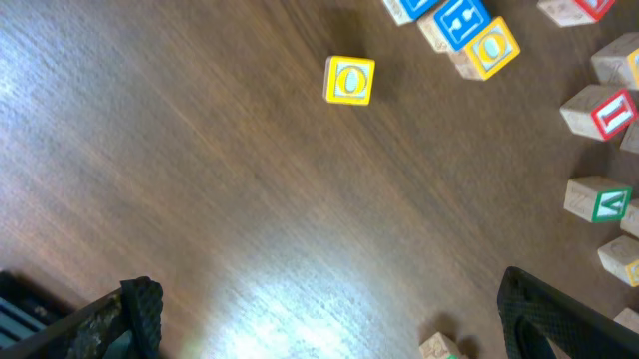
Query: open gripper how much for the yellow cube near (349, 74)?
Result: 3 centimetres
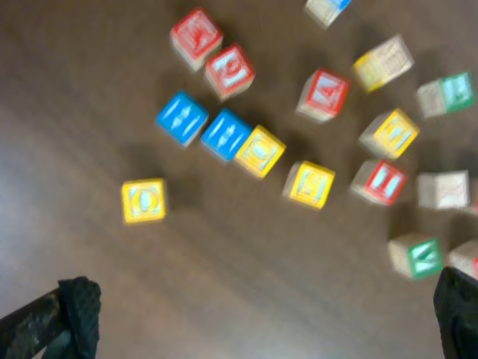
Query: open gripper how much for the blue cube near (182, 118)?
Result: 3 centimetres
